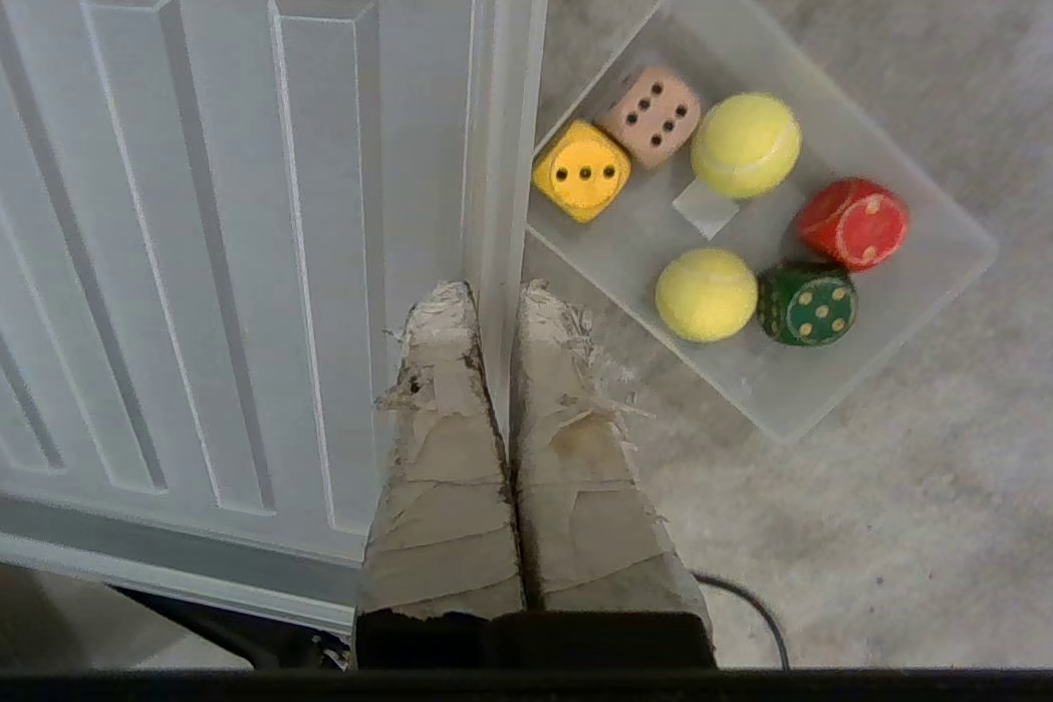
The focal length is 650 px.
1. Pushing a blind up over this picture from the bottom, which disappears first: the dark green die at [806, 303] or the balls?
the dark green die
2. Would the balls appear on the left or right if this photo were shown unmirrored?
right
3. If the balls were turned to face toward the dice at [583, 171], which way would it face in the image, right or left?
left
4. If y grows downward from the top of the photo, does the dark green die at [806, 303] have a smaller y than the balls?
no
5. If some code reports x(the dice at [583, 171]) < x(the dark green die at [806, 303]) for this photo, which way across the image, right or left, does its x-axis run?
right
